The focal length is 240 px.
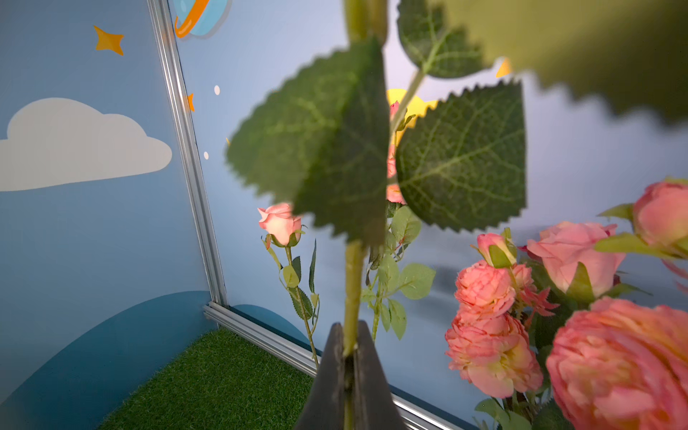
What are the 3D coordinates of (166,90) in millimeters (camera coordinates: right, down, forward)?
(-474, -279, 638)

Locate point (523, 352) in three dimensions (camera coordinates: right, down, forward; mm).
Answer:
(155, 121, 208)

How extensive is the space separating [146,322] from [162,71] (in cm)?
61.0

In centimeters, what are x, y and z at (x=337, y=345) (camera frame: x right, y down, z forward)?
(-0.2, 4.7, 8.5)

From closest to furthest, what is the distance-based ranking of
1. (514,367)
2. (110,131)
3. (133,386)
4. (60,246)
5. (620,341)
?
(620,341) < (514,367) < (60,246) < (110,131) < (133,386)

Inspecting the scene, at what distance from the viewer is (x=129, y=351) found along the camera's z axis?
1.934 feet

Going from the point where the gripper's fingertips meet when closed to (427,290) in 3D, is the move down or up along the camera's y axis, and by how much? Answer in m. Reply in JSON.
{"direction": "down", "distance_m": 0.035}

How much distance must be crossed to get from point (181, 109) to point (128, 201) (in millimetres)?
262

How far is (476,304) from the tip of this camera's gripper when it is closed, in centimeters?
18.6

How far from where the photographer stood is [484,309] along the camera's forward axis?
0.223 meters

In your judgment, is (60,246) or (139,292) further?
(139,292)

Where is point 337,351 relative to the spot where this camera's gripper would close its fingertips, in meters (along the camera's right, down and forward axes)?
(-0.003, -0.003, -0.013)

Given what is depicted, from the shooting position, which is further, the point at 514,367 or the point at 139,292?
the point at 139,292

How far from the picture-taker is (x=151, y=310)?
0.630 metres

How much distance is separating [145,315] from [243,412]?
340 mm

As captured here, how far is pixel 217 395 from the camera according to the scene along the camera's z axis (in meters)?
0.583

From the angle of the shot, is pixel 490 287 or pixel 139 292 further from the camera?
pixel 139 292

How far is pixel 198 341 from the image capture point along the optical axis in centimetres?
73.2

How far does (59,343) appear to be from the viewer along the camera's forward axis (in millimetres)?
492

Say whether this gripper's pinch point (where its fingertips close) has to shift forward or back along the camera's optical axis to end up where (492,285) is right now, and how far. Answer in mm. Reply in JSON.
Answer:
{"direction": "forward", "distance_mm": 122}

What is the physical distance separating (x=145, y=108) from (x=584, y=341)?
83.7 centimetres

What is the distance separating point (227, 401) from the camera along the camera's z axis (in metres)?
0.569

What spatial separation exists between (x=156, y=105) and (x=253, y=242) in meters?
0.413

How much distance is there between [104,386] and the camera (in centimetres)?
54.9

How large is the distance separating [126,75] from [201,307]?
610mm

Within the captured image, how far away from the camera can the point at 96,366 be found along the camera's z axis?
1.770 ft

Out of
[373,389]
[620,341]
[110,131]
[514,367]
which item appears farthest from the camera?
[110,131]
